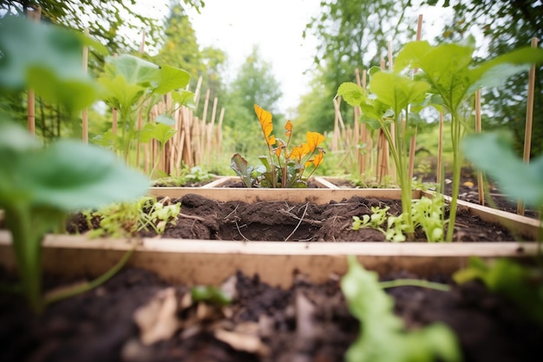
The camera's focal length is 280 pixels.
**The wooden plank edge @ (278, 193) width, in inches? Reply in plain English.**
Roughly 1.3 in.

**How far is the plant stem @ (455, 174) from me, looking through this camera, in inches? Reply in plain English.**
I'd estimate 20.7 in.

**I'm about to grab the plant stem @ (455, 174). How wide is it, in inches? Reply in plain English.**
Probably around 0.4 in.

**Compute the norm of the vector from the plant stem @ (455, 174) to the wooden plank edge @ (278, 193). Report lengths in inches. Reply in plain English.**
Roughly 20.0 in.

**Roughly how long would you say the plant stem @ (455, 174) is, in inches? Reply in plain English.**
About 9.5 in, I think.

